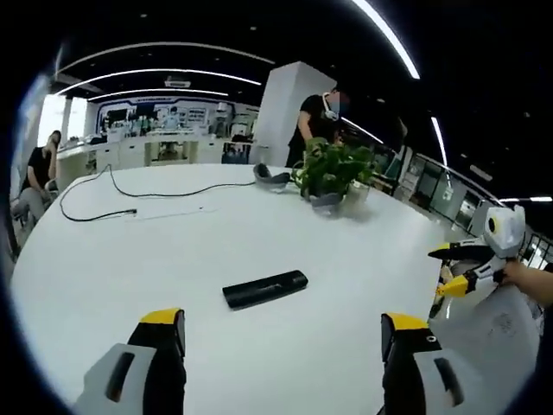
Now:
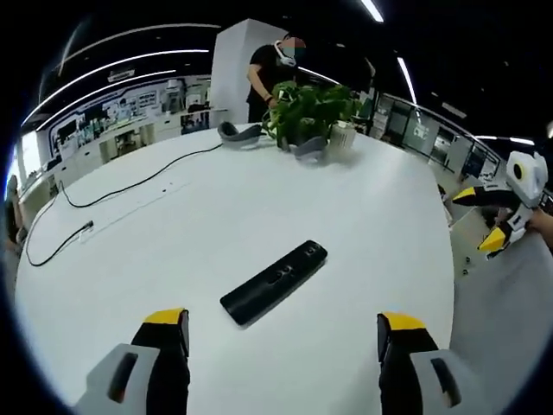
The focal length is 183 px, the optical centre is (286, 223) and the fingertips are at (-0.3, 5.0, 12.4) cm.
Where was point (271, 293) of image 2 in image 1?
[258, 295]
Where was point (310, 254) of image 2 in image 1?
[295, 279]
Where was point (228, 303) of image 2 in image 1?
[227, 293]
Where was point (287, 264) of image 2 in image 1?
[276, 282]
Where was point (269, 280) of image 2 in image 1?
[259, 286]
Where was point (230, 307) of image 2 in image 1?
[228, 295]
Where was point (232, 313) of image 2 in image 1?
[227, 299]
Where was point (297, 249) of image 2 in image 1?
[286, 273]
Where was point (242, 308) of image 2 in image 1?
[236, 300]
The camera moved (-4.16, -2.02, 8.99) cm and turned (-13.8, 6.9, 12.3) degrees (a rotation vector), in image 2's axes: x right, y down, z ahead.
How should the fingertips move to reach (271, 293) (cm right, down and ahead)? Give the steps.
Same point in image 1: (258, 295)
Lens distortion: too large to triangulate
Estimated depth ≈ 18.8 cm
Right of the camera ≈ -1.6 cm
Down from the camera ≈ 7.6 cm
From the fingertips = (right, down, depth) − fingertips = (-1.6, 7.6, 18.8) − (-0.3, 5.0, 12.4) = (-1.3, 2.6, 6.4) cm
Between the fingers? no
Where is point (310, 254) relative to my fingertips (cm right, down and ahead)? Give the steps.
Same point in image 1: (295, 279)
Lens distortion: small
With the camera's turn undone = (295, 279) rotated by (13.8, -6.9, -12.3) degrees = (280, 233)
Disparity in x = 280 − 310 = -30 px
Pixels from centre = 280 − 286 = -6 px
Depth = (focal length × move right − pixels from centre × move ahead) ÷ disparity = (183 × (-4.16) − (-6) × 8.99) ÷ (-30) = (-761.28 − (-53.94)) ÷ (-30) = -707.34 ÷ (-30) = 23.6 cm
Right of the camera = (x − centre x) × depth ÷ focal length = (310 − 286) × 23.6 ÷ 183 = 3.1 cm
Down from the camera = (y − centre y) × depth ÷ focal length = (254 − 223) × 23.6 ÷ 183 = 4.0 cm
From the fingertips = (right, down, depth) − fingertips = (3.1, 4.0, 23.6) − (-0.3, 5.0, 12.4) = (3.4, -1.0, 11.2) cm
Between the fingers? no
